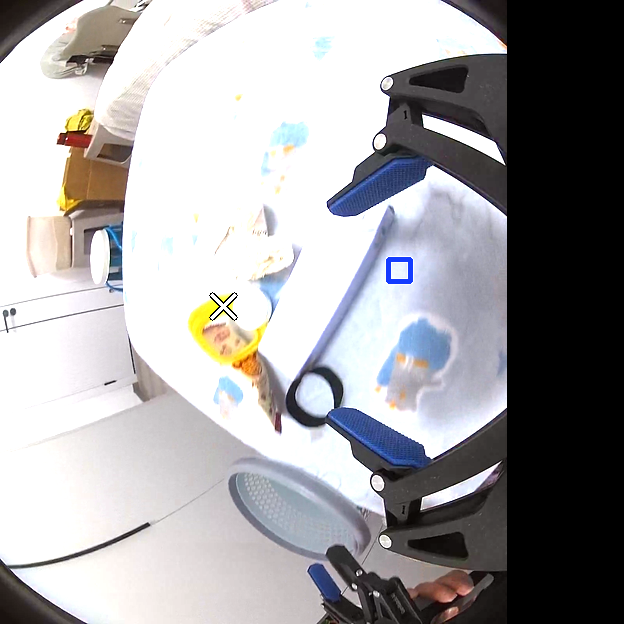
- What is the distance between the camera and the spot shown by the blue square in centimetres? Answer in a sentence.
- The camera sees the spot shown by the blue square at a depth of 15.3cm.
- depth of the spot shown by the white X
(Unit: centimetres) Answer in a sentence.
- Judging by eye, the spot shown by the white X is 24.8cm from the camera.
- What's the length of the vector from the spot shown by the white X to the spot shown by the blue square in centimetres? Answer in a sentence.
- The vector from the spot shown by the white X to the spot shown by the blue square has a length of 17.1cm.
